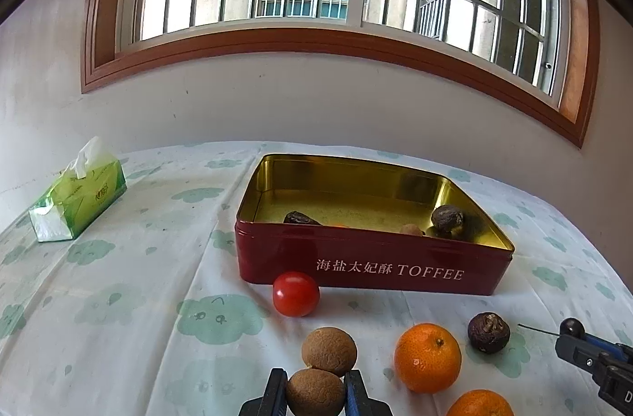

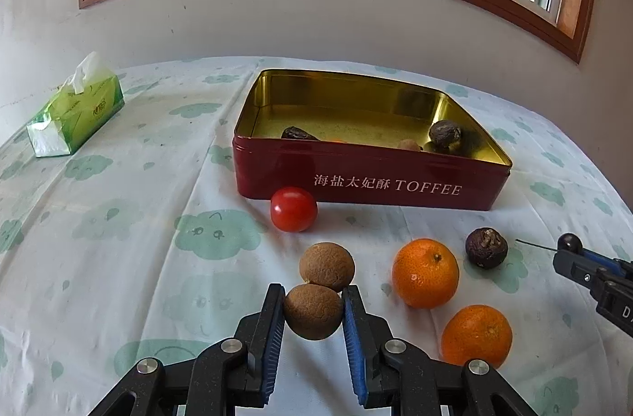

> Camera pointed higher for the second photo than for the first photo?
no
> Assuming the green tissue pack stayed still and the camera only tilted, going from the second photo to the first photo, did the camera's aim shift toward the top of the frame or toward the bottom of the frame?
toward the top of the frame
